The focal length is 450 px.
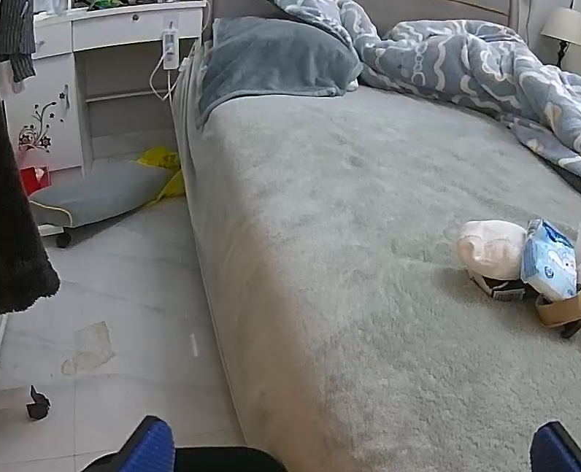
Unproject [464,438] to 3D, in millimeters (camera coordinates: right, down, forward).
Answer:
(105, 122, 238)

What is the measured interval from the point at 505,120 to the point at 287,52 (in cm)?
57.5

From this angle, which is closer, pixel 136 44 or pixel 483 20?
pixel 136 44

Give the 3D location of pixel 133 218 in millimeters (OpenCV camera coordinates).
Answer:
(-510, -67, 1402)

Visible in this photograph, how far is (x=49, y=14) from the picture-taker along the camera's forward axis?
1.381 m

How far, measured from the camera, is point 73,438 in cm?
69.1

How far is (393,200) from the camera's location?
20.85 inches

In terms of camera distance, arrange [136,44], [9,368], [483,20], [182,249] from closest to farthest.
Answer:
1. [9,368]
2. [182,249]
3. [136,44]
4. [483,20]

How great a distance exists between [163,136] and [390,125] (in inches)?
51.29

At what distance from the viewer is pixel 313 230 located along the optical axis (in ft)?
1.569

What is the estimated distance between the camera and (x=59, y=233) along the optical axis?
1240 millimetres

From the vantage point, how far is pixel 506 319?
333 millimetres

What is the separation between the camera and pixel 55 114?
58.08 inches

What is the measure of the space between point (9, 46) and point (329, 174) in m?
0.824

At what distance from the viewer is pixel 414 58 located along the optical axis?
3.597 ft

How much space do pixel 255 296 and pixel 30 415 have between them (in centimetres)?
58.6

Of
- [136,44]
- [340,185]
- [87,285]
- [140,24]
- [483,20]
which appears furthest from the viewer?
[483,20]

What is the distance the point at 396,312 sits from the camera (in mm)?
346

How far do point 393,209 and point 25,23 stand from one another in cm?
92.0

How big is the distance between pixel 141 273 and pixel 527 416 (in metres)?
1.048

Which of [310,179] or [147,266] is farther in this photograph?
[147,266]

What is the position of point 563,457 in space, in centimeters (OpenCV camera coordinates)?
(6.0, 4.8, 7.7)

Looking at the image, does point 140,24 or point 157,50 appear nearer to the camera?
point 140,24
